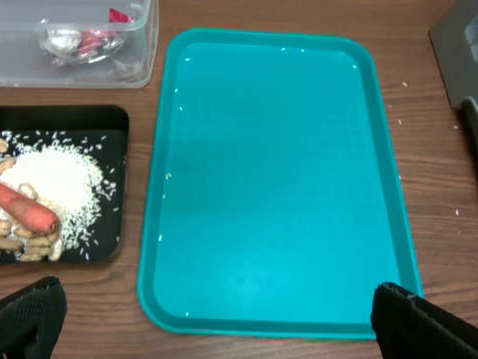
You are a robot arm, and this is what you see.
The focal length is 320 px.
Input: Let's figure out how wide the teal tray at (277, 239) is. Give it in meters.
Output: It measures about 0.303 meters.
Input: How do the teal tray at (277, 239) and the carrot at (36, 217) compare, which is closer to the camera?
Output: The carrot is nearer.
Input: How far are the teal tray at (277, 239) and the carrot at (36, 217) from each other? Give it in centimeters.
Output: It's about 25.6 centimeters.
